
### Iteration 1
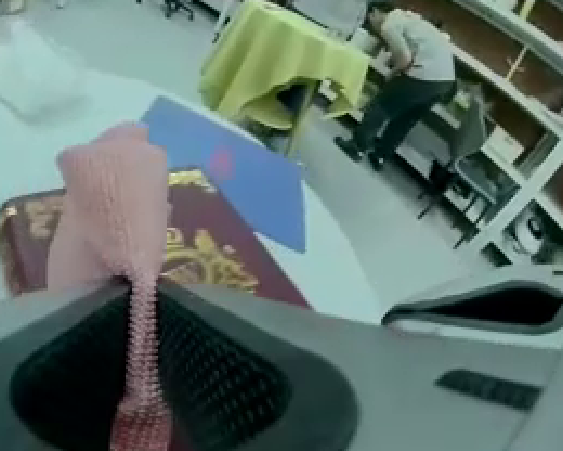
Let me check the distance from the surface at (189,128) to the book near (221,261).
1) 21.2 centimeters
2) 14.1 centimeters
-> 1)

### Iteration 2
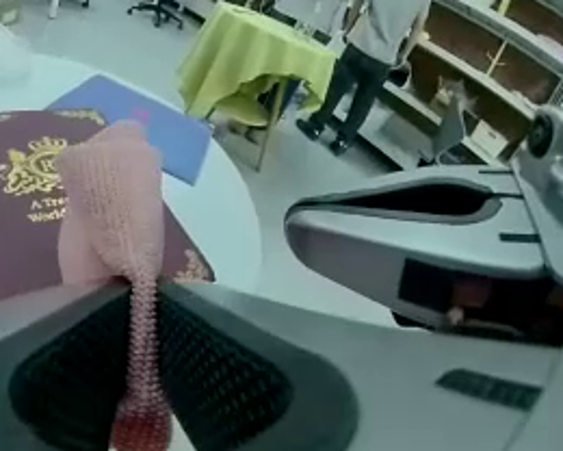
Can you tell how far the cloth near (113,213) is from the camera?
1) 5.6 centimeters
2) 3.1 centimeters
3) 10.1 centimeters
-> 3)
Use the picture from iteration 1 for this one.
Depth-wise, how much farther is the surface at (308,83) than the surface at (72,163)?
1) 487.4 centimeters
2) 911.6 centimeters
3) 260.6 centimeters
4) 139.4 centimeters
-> 4)
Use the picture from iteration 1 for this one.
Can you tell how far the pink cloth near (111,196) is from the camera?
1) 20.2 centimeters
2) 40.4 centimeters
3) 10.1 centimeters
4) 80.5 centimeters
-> 3)
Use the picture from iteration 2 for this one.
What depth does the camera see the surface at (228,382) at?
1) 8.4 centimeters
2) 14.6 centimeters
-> 1)
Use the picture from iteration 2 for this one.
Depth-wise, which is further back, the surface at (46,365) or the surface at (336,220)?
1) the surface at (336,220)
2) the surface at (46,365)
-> 1)
